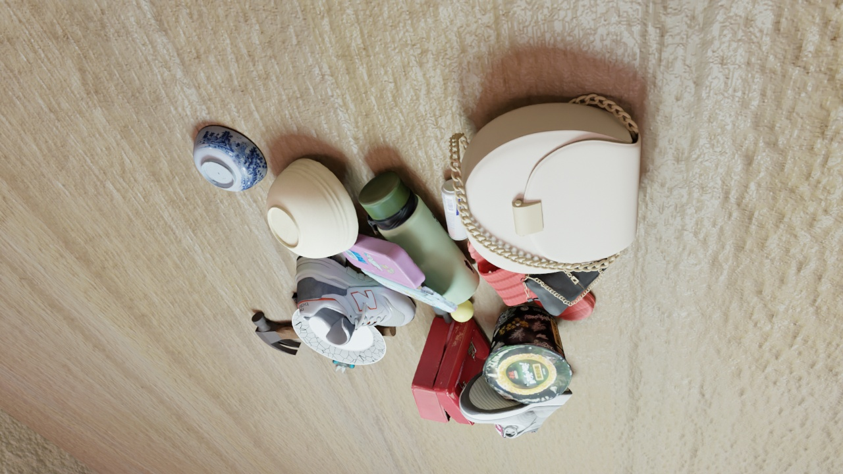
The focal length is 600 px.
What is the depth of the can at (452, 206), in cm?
84.7
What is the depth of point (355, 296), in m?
0.974
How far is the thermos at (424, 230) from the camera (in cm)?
88.4
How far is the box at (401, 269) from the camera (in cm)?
91.9
